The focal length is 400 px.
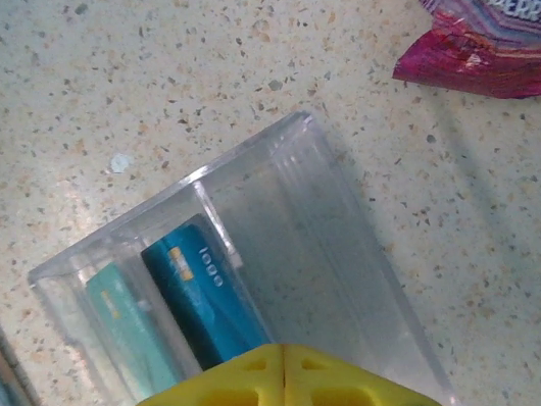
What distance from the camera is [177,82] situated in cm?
16.1

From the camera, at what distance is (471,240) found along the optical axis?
0.150m

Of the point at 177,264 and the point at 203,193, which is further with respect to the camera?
the point at 203,193

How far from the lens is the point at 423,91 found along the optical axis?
0.491 ft

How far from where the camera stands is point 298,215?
158mm

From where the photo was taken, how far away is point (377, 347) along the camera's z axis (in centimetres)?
15.6

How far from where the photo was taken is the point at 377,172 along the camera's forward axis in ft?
0.502

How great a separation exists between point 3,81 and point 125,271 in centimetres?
11.2

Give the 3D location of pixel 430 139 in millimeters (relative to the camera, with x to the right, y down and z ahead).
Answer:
(60, -24, 150)

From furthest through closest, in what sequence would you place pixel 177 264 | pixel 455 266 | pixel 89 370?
1. pixel 89 370
2. pixel 455 266
3. pixel 177 264

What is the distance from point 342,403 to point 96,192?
0.448ft

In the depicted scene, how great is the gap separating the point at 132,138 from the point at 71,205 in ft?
0.129

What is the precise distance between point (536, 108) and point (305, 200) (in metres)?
0.091

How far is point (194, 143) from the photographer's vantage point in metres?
0.162

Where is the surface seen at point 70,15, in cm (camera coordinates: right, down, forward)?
(-8.1, -7.6, 16.6)

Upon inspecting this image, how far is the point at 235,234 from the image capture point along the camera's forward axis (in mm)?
161
